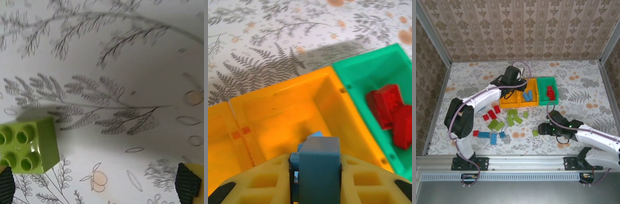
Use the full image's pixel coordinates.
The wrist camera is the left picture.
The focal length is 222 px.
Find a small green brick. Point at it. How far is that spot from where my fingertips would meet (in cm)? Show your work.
Where the fingertips would meet: at (95, 174), depth: about 9.3 cm
Small green brick: at (26, 144), depth: about 13.1 cm
Ahead = object depth - fingertip depth = 13.1 - 9.3 = 3.8 cm
Right of the fingertips: about -4.0 cm
Down from the fingertips: about -0.3 cm
Distance = sqrt(ahead^2 + right^2 + down^2) = sqrt(3.8^2 + (-4.0)^2 + (-0.3)^2) = 5.5 cm
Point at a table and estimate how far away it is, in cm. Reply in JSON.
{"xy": [147, 96], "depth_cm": 12.4}
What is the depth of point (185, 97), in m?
0.117
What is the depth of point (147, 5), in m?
0.120
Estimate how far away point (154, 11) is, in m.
0.119
